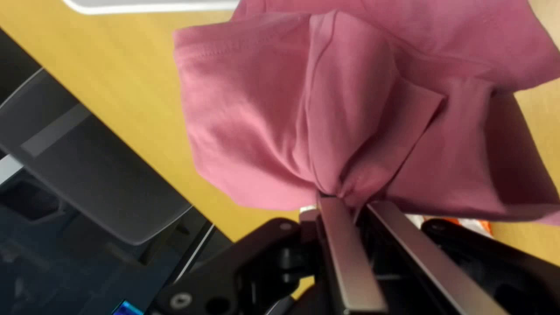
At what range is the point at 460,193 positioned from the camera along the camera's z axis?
125 millimetres

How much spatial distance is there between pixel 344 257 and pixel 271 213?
0.664 meters

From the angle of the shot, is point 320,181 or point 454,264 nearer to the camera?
point 454,264

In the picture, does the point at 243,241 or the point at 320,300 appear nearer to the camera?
the point at 320,300

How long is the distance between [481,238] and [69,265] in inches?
152.44

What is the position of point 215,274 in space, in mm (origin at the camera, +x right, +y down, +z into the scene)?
(-19, 33, 91)

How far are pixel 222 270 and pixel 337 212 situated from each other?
1.94 inches

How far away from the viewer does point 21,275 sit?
9.630 ft

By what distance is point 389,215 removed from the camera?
0.121 m

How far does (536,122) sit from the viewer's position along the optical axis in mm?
355

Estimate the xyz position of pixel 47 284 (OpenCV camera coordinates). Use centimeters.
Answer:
(-220.2, 117.6, 302.1)

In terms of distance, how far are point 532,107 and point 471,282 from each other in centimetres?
35.5

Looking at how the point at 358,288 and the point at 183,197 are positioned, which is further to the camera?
the point at 183,197

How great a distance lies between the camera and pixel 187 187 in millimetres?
835

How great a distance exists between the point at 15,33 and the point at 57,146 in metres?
0.292

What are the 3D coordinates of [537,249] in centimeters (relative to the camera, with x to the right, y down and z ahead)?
(39.3, 13.8, 49.4)

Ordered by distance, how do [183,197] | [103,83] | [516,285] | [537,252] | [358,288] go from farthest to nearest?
[183,197], [103,83], [537,252], [516,285], [358,288]

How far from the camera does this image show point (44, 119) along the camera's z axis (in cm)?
85.0

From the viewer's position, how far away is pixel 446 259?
94 millimetres

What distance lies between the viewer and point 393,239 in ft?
0.364

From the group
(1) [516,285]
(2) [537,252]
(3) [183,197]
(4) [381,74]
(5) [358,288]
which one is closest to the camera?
(5) [358,288]

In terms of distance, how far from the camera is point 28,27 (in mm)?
632

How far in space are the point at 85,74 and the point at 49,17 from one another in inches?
4.56
